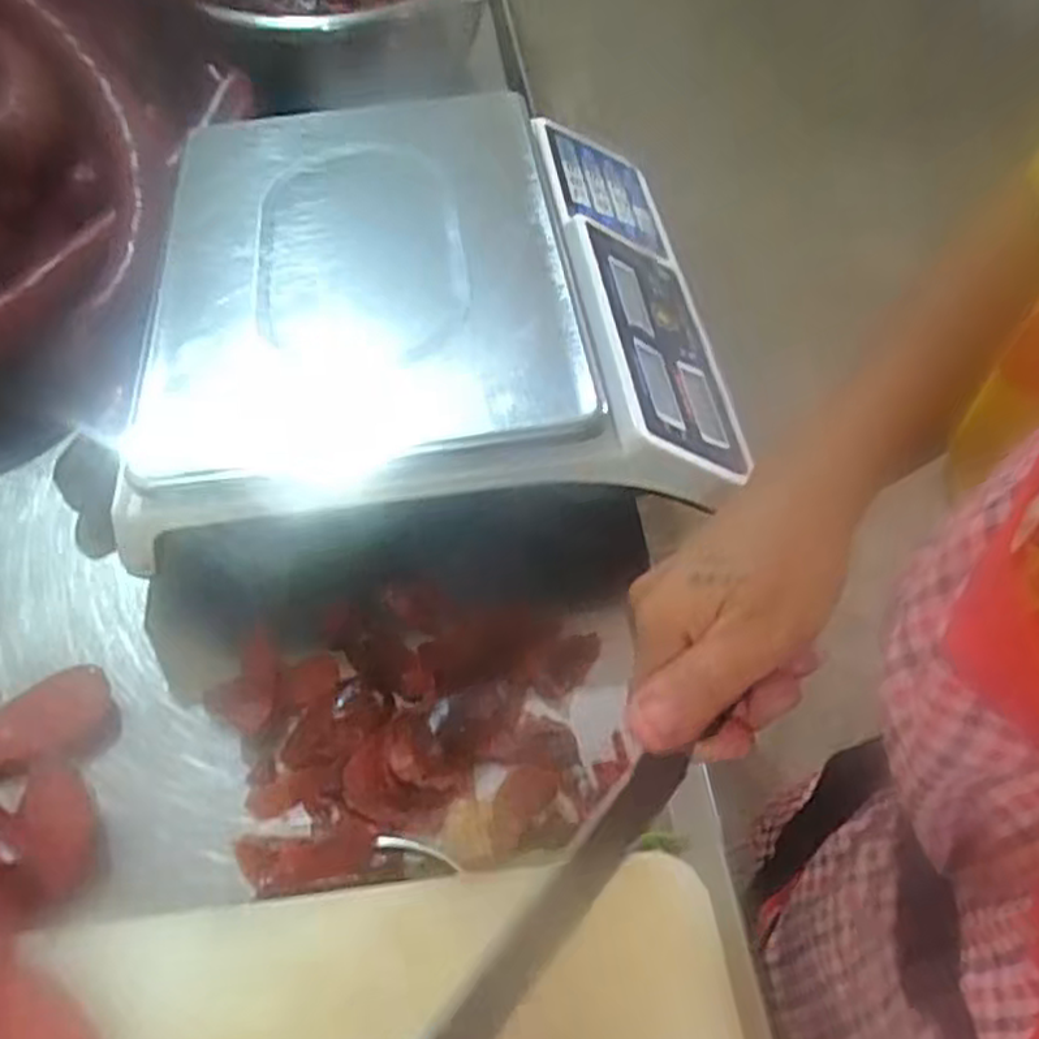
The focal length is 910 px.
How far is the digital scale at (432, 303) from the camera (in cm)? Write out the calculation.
Endpoints: (120, 456), (751, 456)
True size ≈ 38.9 cm
Size in pixels = 751 − 120 = 631 px
Depth = focal length × true size ÷ size in pixels = 910 × 38.9 ÷ 631 = 56.1 cm
